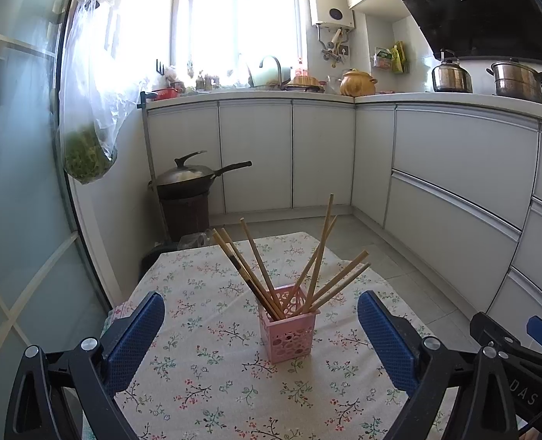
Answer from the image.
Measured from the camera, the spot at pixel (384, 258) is 42.0 inches away.
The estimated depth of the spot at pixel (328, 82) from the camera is 61.4 inches.
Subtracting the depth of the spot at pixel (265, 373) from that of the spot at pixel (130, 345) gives -9.4 inches.
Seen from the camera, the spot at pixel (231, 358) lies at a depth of 13.2 inches.
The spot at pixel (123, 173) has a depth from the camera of 32.1 inches.
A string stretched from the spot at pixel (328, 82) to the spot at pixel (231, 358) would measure 72.3 inches.
